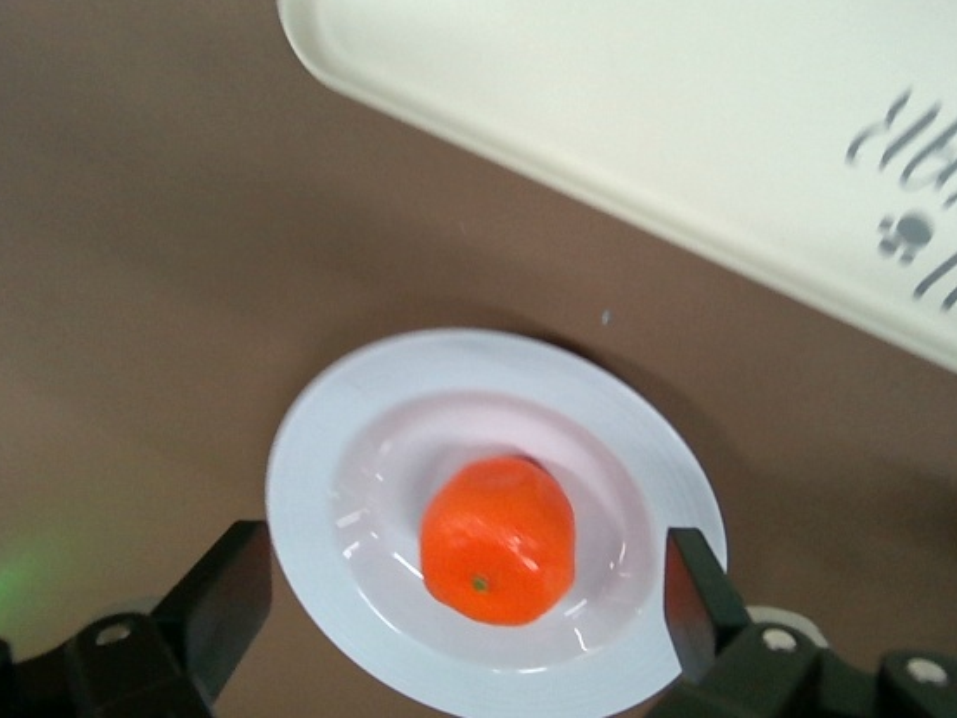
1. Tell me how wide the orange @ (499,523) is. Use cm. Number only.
6.6
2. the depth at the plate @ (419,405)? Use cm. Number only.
30.8
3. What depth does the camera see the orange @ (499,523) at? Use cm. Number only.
27.8
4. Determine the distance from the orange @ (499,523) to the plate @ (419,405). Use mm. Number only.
65
